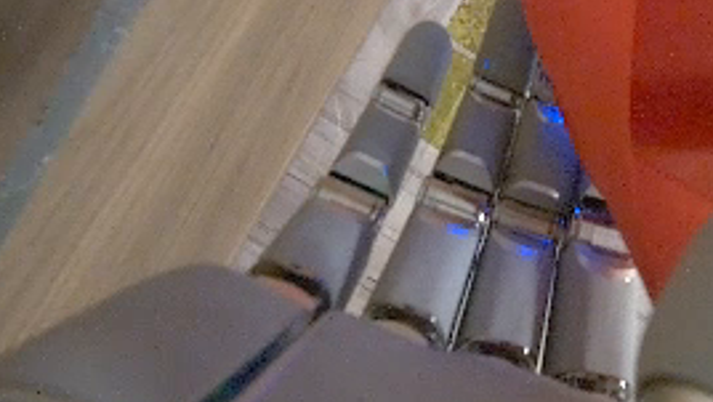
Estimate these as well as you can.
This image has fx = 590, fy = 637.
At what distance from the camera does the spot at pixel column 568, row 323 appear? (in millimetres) 111 mm
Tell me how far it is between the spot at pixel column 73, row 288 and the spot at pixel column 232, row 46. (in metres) 0.133 m
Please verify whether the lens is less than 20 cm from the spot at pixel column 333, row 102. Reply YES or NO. NO
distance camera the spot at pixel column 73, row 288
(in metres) 0.343 m
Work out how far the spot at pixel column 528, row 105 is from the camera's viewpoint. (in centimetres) 13.1 cm
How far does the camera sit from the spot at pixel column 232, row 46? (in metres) 0.339 m
